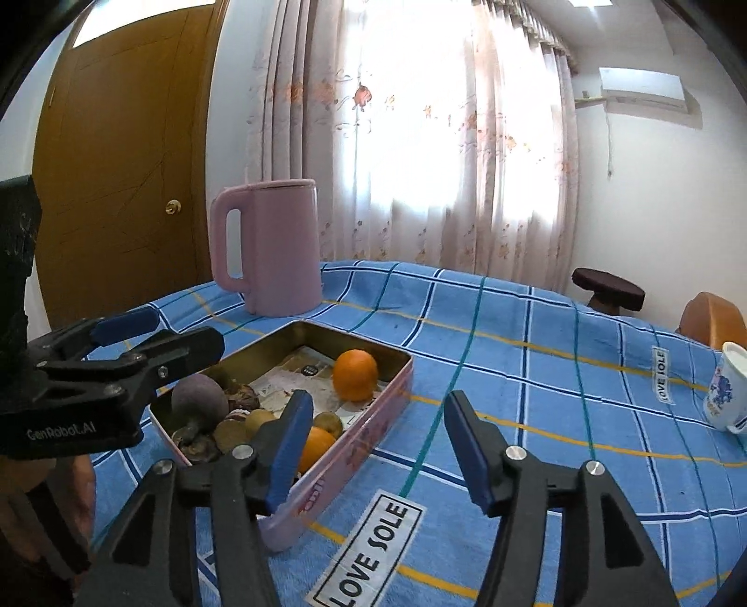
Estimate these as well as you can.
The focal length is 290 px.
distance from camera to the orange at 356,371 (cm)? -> 25.2 cm.
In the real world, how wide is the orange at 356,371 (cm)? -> 4.2 cm.
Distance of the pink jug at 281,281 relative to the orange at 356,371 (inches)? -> 9.7 in.
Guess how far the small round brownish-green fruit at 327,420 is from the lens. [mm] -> 207 mm.
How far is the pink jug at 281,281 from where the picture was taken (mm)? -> 429 mm.
